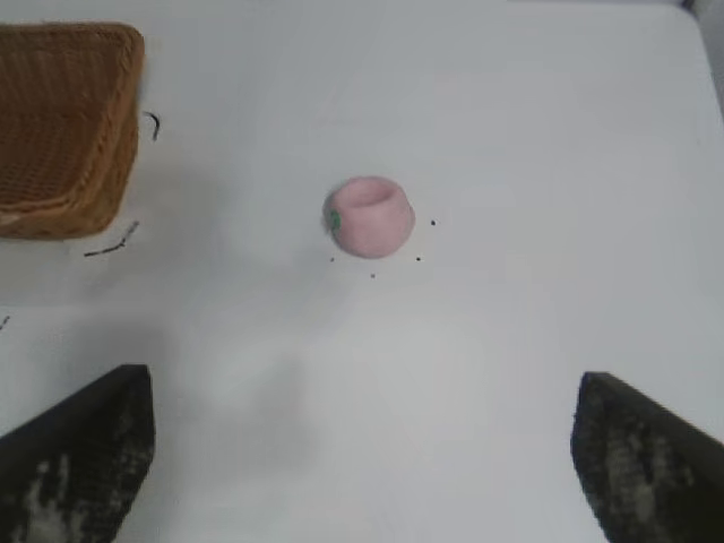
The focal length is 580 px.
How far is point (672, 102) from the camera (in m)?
0.484
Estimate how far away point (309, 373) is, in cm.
39.2
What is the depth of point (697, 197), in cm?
44.1
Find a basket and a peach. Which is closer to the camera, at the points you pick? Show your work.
Basket: pixel (69, 136), depth ≈ 49.3 cm
Peach: pixel (370, 216), depth ≈ 40.1 cm
Compare the depths: 40.1 < 49.3
Answer: peach
